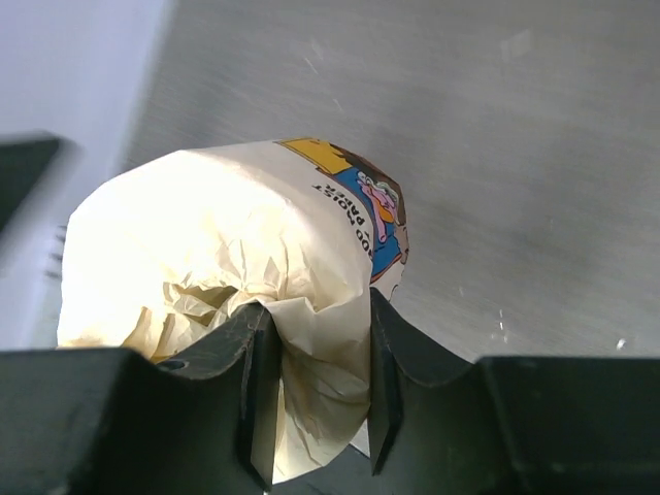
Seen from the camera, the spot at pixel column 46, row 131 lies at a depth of 50.7 centimetres.
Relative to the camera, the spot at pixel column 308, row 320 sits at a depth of 10.4 centimetres.
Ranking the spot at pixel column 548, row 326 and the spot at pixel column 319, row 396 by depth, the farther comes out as the spot at pixel column 548, row 326.
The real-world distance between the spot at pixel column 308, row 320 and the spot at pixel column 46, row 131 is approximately 56.2 centimetres.
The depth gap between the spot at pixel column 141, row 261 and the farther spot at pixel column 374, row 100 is 25.3 centimetres.
